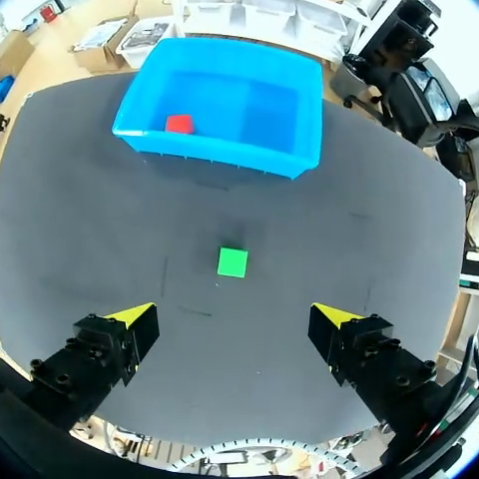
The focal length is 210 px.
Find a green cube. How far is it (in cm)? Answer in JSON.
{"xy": [232, 261], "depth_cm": 22.6}
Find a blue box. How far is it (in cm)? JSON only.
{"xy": [236, 152], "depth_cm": 20.6}
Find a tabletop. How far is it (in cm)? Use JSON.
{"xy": [86, 221], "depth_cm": 23.6}
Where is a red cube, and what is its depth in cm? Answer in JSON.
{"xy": [180, 124], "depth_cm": 22.1}
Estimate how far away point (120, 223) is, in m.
0.242
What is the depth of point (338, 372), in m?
0.070
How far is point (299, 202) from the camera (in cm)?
26.4
